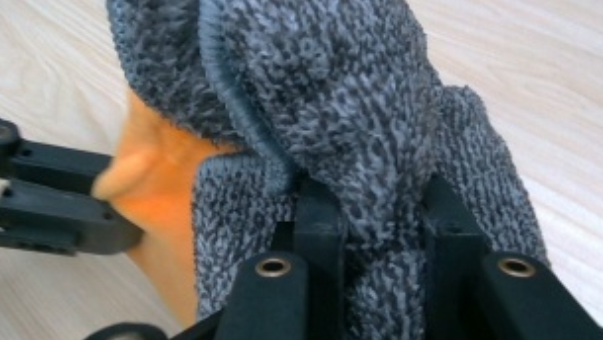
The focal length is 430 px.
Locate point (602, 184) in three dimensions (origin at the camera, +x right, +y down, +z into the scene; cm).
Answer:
(16.1, 0.8, 21.8)

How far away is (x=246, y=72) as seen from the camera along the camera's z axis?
0.078 meters

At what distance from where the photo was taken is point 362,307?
78 mm

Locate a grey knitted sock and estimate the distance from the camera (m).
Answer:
(331, 101), 0.076 m

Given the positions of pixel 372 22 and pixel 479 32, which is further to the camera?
pixel 479 32

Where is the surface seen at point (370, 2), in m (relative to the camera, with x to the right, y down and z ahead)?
(0.013, -0.030, 0.077)

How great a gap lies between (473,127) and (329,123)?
0.045 meters

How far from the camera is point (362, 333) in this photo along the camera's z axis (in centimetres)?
7.8

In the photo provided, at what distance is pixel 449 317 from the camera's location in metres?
0.076

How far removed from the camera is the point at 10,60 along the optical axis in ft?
1.088

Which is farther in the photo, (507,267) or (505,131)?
(505,131)

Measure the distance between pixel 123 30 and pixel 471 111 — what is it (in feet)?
0.260

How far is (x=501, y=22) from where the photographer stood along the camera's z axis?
0.294 metres

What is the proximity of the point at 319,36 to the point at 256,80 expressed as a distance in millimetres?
13

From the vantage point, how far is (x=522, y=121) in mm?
246

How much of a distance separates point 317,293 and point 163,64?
0.169 feet

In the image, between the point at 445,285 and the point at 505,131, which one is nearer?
the point at 445,285

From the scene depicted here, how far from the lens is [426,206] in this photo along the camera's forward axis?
0.268 ft
